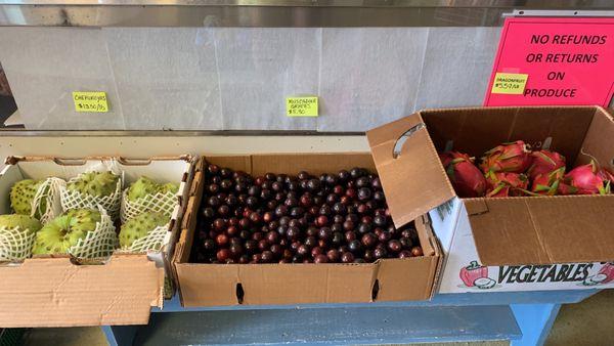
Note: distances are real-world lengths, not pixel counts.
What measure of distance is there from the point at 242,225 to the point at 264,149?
0.31 metres

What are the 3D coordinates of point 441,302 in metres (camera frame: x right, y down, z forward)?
(0.36, 0.35, 1.22)

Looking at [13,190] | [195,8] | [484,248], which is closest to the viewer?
[484,248]

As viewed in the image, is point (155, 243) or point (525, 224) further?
point (155, 243)

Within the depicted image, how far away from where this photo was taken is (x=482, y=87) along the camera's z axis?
1.37m

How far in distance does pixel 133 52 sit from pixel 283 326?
3.18ft

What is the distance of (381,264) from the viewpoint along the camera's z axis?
3.60ft

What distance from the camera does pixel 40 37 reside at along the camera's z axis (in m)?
1.24

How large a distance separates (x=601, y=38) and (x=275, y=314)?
1293 millimetres

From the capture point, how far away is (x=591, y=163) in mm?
1202

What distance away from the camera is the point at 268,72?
1.33 meters

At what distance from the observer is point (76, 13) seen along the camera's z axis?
119cm

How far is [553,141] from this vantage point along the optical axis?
1390 mm

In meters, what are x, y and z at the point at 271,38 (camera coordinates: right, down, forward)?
(-0.10, -0.37, 1.26)

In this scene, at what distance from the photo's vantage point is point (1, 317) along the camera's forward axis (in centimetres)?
106

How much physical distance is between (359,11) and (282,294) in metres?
0.76

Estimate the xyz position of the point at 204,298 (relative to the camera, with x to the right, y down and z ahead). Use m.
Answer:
(-0.26, 0.31, 1.13)

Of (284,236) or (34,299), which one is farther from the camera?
(284,236)

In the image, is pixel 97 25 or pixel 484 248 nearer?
pixel 484 248

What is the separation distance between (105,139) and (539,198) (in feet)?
4.09

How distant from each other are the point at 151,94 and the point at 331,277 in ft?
2.48

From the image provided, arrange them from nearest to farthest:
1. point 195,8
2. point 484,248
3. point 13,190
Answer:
point 484,248 < point 195,8 < point 13,190

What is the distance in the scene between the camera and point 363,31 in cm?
125
